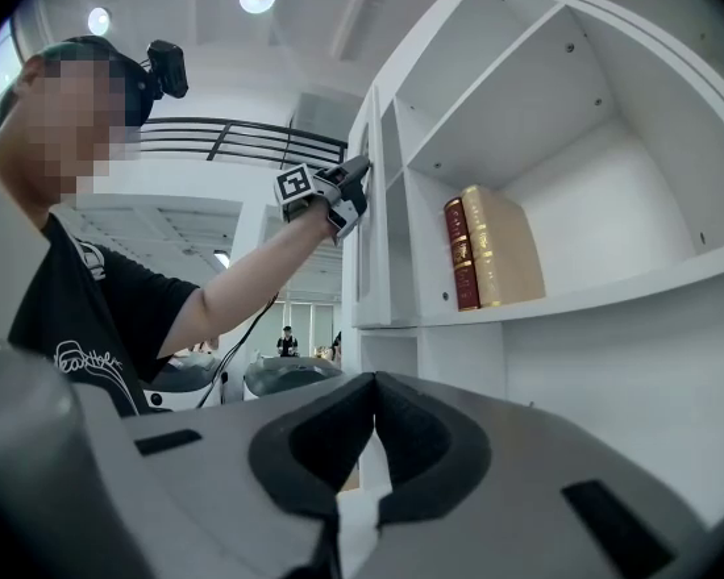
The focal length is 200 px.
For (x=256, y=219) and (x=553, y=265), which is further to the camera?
(x=256, y=219)

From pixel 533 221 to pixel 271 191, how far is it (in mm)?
1969

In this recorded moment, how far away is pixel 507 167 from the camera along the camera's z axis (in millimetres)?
314

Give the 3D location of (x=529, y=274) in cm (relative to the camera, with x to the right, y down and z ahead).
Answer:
(29.7, -2.4, 28.5)

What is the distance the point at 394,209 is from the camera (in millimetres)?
506

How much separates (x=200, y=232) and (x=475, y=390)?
3542 mm

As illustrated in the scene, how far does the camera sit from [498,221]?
285mm

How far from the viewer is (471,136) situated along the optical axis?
0.859ft

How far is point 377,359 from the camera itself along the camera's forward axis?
52.8cm

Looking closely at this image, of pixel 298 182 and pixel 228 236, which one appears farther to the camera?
pixel 228 236

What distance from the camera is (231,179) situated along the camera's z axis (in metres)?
1.547

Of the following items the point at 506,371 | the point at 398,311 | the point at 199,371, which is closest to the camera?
the point at 506,371

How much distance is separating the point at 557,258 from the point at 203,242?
12.268ft

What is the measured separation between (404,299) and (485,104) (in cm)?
52.0

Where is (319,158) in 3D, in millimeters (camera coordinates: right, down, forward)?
(-554, -1625, 2176)

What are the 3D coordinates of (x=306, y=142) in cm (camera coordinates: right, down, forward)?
(-77.0, -193.0, 221.8)

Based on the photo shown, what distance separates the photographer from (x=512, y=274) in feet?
0.889

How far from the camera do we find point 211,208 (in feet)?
5.267

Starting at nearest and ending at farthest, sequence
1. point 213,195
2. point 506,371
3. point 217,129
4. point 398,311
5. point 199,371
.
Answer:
point 506,371, point 398,311, point 199,371, point 213,195, point 217,129

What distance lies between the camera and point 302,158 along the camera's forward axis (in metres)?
2.173

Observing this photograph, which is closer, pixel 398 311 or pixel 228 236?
pixel 398 311

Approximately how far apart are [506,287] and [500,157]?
26.7 cm

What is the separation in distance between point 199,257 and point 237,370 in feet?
10.577
